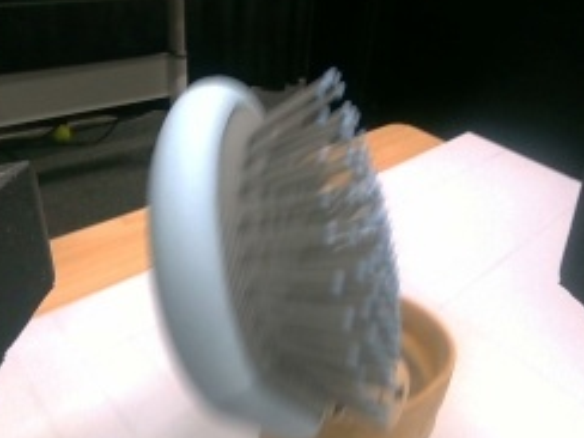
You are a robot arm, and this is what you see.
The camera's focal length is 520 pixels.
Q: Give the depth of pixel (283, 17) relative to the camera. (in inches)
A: 94.6 inches.
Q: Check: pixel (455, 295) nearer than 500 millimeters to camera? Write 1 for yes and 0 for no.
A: 1
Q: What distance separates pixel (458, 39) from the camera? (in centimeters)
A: 137.8 centimeters.
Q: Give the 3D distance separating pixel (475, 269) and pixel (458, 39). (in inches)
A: 44.9 inches.
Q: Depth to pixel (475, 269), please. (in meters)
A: 0.406 meters.
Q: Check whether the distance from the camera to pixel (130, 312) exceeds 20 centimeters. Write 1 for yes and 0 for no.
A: 1
